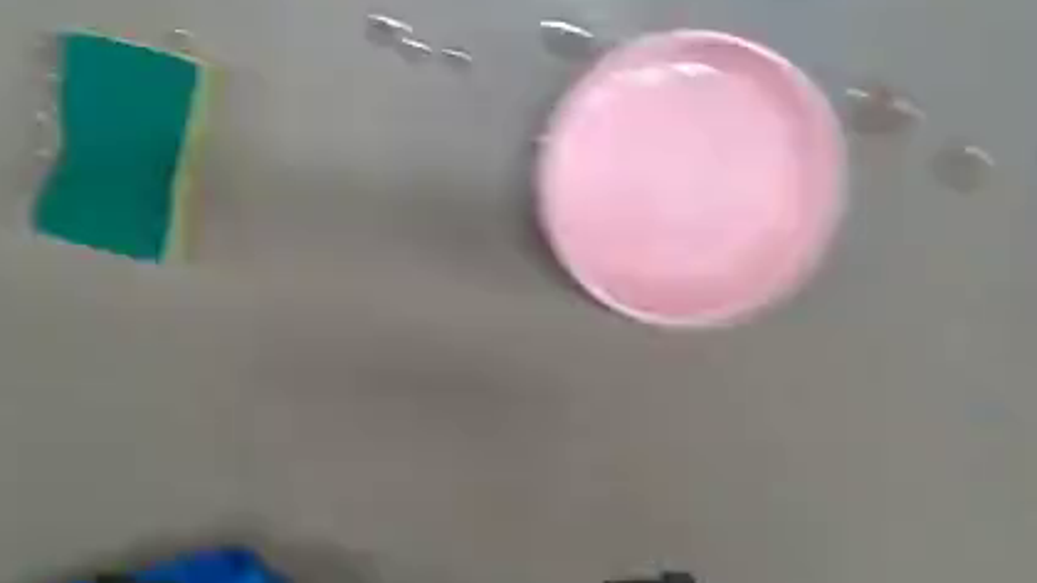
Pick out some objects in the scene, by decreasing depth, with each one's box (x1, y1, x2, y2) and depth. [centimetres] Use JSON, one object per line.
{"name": "green sponge", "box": [32, 32, 217, 262], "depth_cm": 47.6}
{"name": "pink plate", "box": [536, 30, 844, 326], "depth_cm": 47.1}

